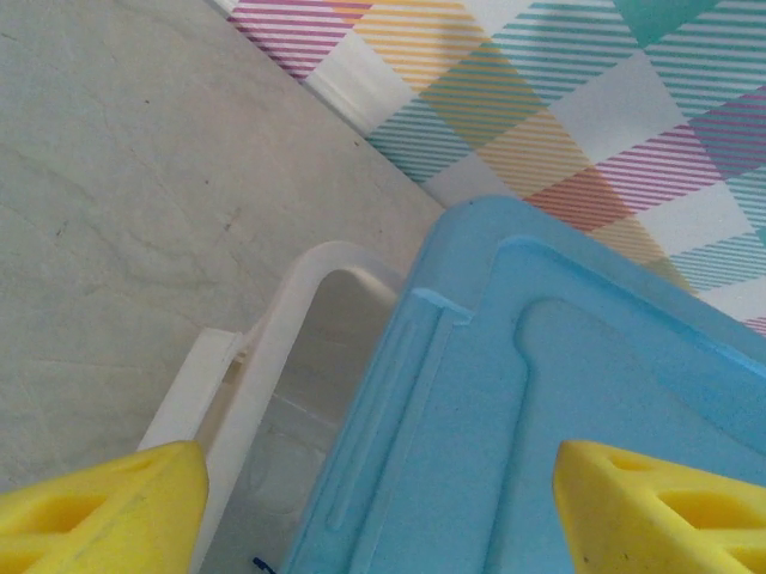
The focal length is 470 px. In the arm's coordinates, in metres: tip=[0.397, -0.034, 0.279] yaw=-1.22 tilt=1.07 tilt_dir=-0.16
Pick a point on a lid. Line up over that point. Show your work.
Lid: pixel (539, 407)
Where the gripper would land: (80, 486)
Offset right in the picture ~ 0.094 m
Offset up in the picture ~ 0.024 m
Picture right, in the arm's axes = (cos(yaw), sin(yaw)) = (cos(-1.22), sin(-1.22)) = (0.344, -0.939)
Picture up, in the arm's axes = (-sin(yaw), cos(yaw)) = (0.939, 0.344)
Move = offset right * picture right + offset up * picture up = 0.094 * (0.344, -0.939) + 0.024 * (0.939, 0.344) = (0.055, -0.080) m
Goal = tip + move = (0.397, -0.034) + (0.055, -0.080) = (0.452, -0.114) m
Length of the move = sqrt(0.055**2 + (-0.080)**2) = 0.097 m
Lined up before moving (within 0.02 m)? 0.097 >= 0.02, so no
